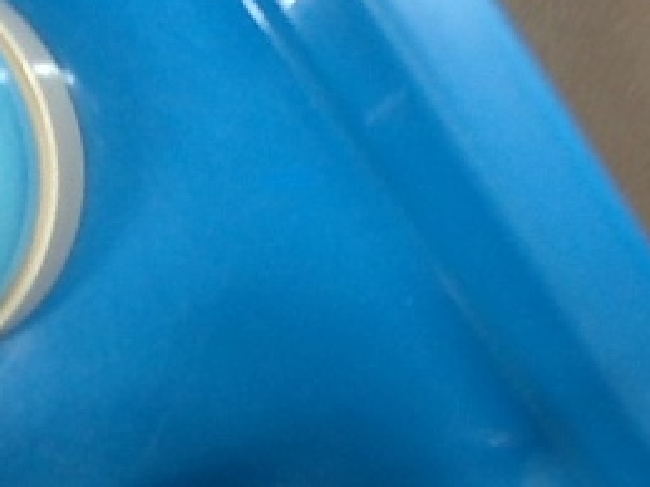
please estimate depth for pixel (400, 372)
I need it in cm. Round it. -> 15 cm
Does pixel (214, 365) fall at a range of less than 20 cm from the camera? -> yep
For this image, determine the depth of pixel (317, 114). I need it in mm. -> 149 mm
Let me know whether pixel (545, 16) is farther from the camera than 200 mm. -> nope
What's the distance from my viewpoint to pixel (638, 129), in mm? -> 152 mm
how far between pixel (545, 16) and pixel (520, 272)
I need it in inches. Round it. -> 2 in
